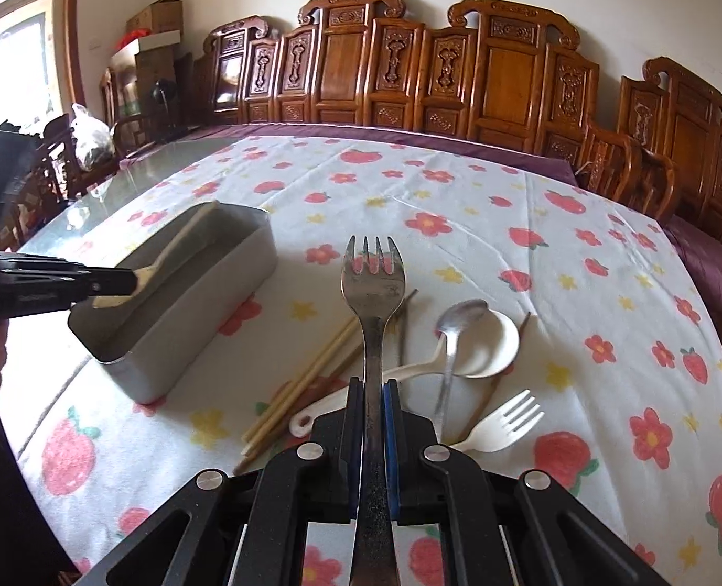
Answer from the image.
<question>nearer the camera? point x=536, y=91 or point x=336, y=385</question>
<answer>Checking point x=536, y=91 against point x=336, y=385, the one with less depth is point x=336, y=385.</answer>
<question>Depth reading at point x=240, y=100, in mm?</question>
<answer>Judging by eye, point x=240, y=100 is 1432 mm from the camera.</answer>
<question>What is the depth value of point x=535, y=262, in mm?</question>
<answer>The camera sees point x=535, y=262 at a depth of 326 mm.</answer>
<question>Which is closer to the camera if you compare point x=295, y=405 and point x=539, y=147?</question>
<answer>Of the two, point x=295, y=405 and point x=539, y=147, the one nearest the camera is point x=295, y=405.</answer>
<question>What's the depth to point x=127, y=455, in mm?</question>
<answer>From the lens, point x=127, y=455 is about 167 mm away.</answer>
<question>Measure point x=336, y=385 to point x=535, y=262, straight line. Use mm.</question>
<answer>Between point x=336, y=385 and point x=535, y=262, the distance is 258 mm.</answer>
